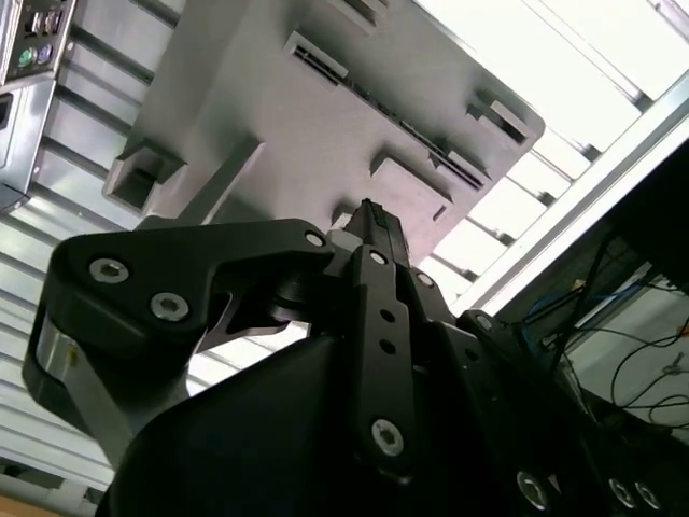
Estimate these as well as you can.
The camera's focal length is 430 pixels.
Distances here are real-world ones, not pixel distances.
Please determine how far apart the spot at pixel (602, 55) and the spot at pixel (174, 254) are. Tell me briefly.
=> Approximately 273mm.
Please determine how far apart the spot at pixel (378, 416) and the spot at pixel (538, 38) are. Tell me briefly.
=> Approximately 256mm.
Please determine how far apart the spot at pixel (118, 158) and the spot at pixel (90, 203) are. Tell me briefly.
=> Approximately 88mm.
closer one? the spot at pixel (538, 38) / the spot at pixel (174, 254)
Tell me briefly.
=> Should be the spot at pixel (174, 254).
